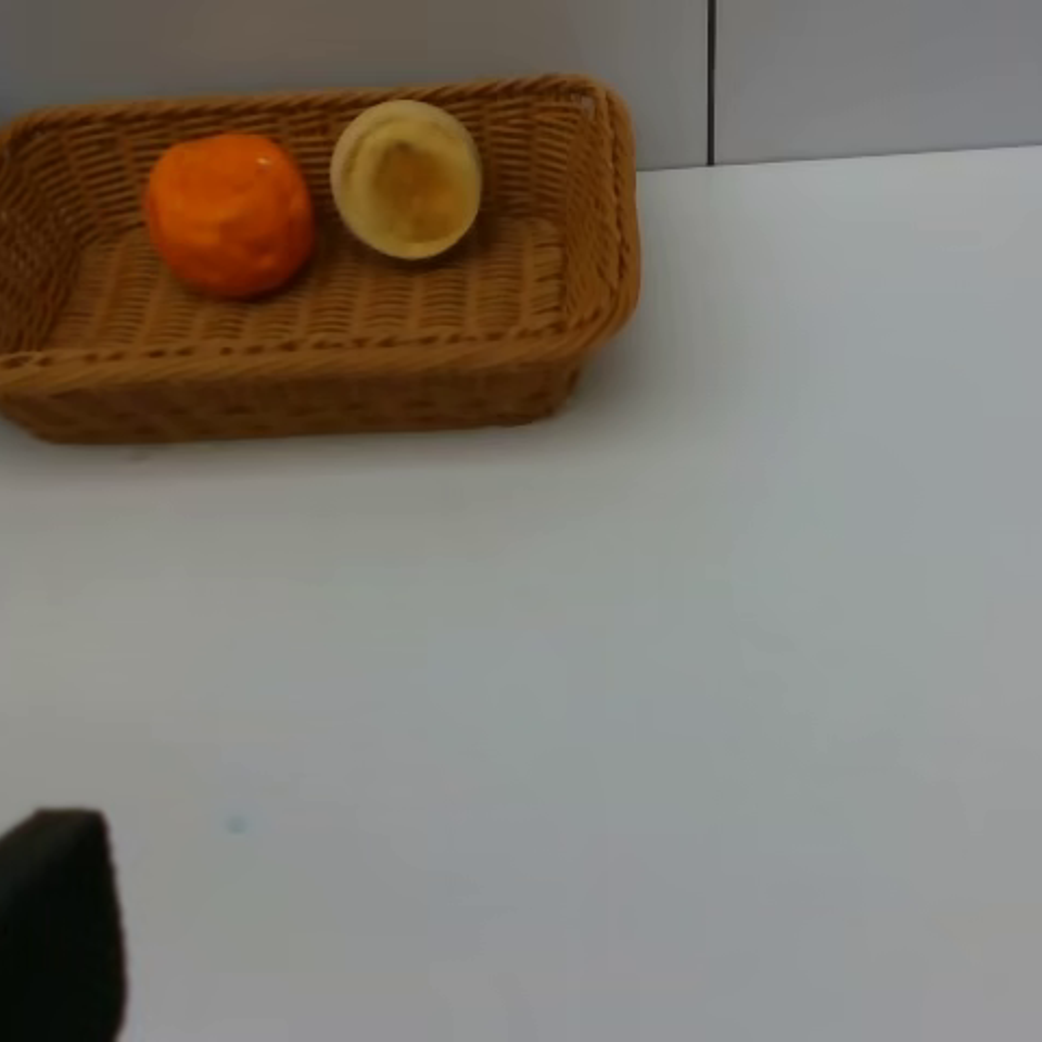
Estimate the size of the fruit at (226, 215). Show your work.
Actual size ~ 7.0 cm
Opposite edges: (146, 215), (313, 215)
Size in the image = 313 - 146 = 167 px
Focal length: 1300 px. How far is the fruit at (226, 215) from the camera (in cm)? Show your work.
Distance = focal length * actual size / size in the image = 1300 * 7.0 / 167 = 54.5 cm
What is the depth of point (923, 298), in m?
0.581
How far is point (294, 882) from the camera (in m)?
0.398
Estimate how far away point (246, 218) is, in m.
0.549
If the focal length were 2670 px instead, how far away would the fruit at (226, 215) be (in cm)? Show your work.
Distance = focal length * actual size / size in the image = 2670 * 7.0 / 167 = 111.9 cm
